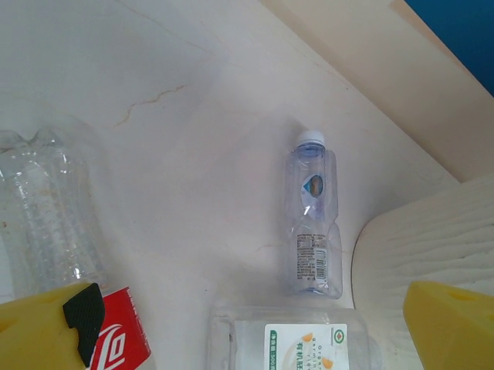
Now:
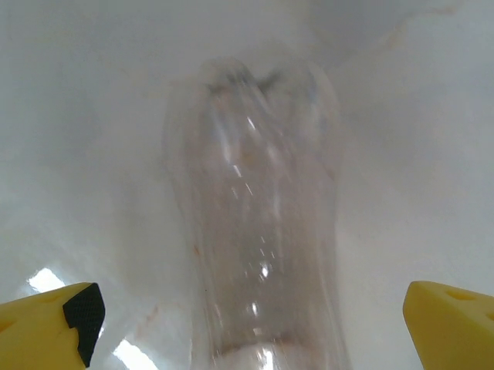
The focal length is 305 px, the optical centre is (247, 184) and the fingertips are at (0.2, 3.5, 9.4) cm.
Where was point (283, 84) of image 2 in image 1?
[41, 141]
